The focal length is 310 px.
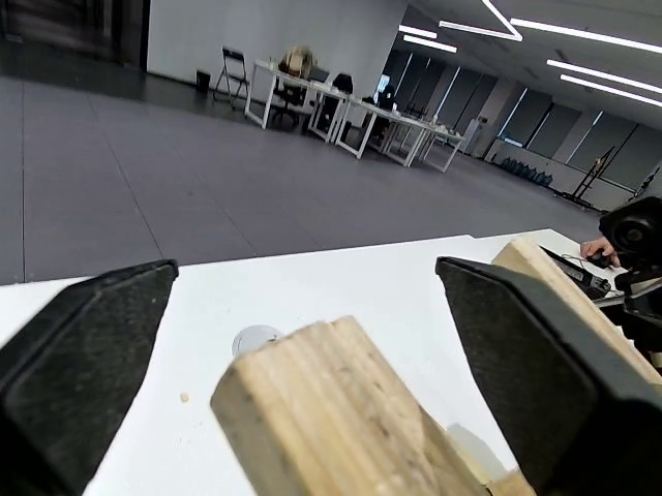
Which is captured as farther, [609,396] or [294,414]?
[294,414]

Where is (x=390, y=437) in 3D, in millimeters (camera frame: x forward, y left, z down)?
(71, -15, 41)

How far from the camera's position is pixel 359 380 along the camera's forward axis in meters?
0.078

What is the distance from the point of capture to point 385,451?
0.068m

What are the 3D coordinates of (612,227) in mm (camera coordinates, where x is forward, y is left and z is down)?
(207, -192, -19)

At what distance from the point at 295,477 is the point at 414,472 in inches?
1.00

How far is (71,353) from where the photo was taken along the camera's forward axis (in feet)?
0.198

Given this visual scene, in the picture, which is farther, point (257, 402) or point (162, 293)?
point (162, 293)

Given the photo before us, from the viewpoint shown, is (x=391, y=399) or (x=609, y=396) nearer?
(x=609, y=396)

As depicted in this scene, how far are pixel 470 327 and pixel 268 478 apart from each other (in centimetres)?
5.8

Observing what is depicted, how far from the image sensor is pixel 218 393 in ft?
0.240

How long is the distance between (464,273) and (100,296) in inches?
3.43

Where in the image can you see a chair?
(237, 67)

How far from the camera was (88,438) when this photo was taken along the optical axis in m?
0.062

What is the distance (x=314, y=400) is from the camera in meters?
0.072

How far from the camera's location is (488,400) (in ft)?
0.236

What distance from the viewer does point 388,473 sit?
0.213ft
